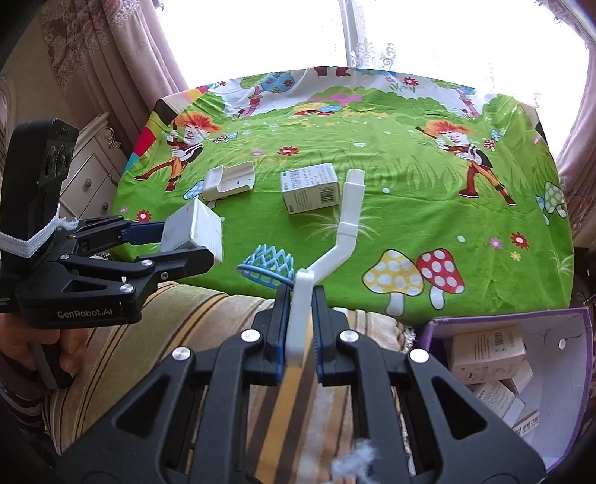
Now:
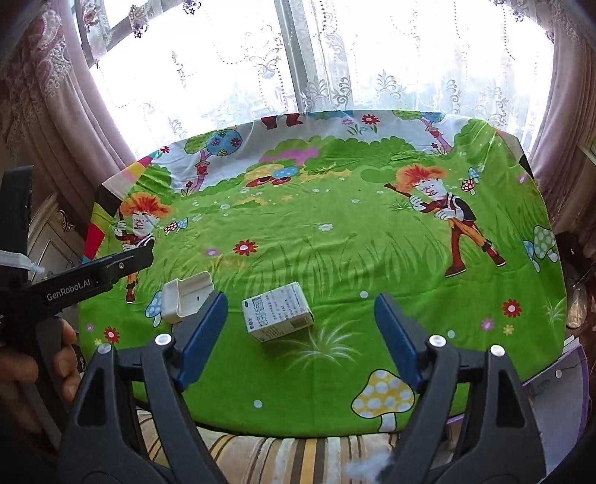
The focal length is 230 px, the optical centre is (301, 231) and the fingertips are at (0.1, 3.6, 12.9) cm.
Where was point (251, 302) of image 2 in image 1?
[289, 173]
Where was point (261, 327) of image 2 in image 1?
[294, 189]
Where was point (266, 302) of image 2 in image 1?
[302, 173]
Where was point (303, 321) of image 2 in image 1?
[331, 193]
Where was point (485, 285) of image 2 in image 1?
[494, 213]
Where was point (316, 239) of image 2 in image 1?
[350, 150]
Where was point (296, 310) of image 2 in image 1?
[327, 180]
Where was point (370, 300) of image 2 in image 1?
[391, 196]
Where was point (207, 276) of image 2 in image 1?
[250, 166]
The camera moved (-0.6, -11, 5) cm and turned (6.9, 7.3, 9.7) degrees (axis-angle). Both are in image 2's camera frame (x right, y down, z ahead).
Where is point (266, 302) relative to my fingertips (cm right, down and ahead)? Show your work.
In image 1: (302, 173)
Lens distortion: small
With the camera's turn undone = (302, 173) rotated by (-6.9, -7.3, -9.7) degrees = (266, 204)
Shift in y = 204 - 302 = -98 px
Pixels from centre = 204 - 231 = -27 px
Depth = (focal length * move down - pixels from centre * move ahead) / shift = (230 * (-11) - (-27) * 5) / (-98) = (-2530 - (-135)) / (-98) = -2395 / (-98) = 24.4 cm
Right of the camera: about -3.9 cm
Down from the camera: about 7.9 cm
From the fingertips = (right, down, depth) - fingertips = (-3.9, 7.9, 24.4) - (0.1, 3.6, 12.9) = (-4.0, 4.3, 11.5) cm
Is that point where the fingertips would close? no
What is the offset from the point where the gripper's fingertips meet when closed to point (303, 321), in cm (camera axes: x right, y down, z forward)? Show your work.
In image 1: (331, 193)
Lens distortion: small
With the camera's turn undone = (331, 193) rotated by (-6.9, -7.3, -9.7) degrees = (297, 219)
Shift in y = 219 - 321 = -102 px
Pixels from centre = 219 - 231 = -12 px
Depth = (focal length * move down - pixels from centre * move ahead) / shift = (230 * (-11) - (-12) * 5) / (-102) = (-2530 - (-60)) / (-102) = -2470 / (-102) = 24.2 cm
Right of the camera: about 0.2 cm
Down from the camera: about 10.0 cm
From the fingertips = (right, down, depth) - fingertips = (0.2, 10.0, 24.2) - (0.1, 3.6, 12.9) = (0.1, 6.4, 11.3) cm
Is that point where the fingertips would close? no
